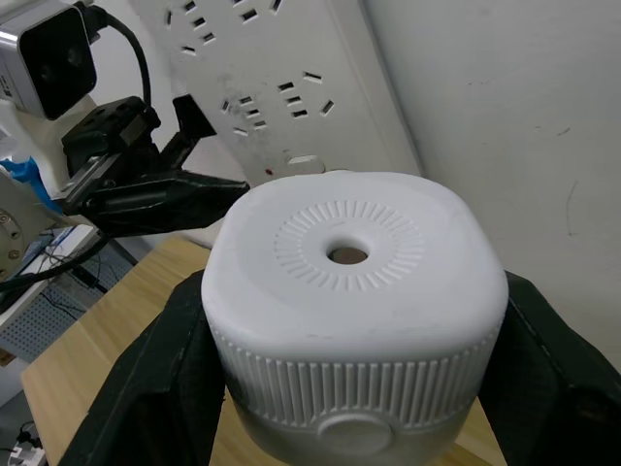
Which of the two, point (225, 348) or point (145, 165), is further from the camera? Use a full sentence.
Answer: Of the two, point (225, 348) and point (145, 165), the farther is point (145, 165).
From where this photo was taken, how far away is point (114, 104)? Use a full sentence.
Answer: The z-distance from the camera to point (114, 104) is 18.8 cm.
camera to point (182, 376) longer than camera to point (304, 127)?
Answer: No
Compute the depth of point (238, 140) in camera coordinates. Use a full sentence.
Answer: The image puts point (238, 140) at a depth of 19.0 cm.
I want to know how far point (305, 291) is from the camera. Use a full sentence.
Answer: From the viewpoint of this photo, point (305, 291) is 6.5 cm away.
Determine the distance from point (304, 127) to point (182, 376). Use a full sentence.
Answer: The distance separating point (304, 127) and point (182, 376) is roughly 12.9 cm.
